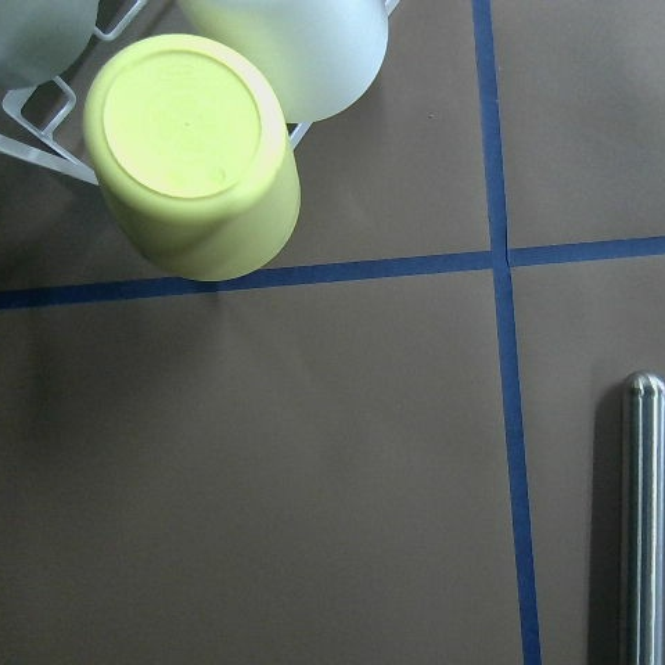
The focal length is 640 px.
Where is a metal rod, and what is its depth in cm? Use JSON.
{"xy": [646, 388], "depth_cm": 33.8}
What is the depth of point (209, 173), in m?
0.19
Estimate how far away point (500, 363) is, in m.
0.35
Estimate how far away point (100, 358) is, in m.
0.35
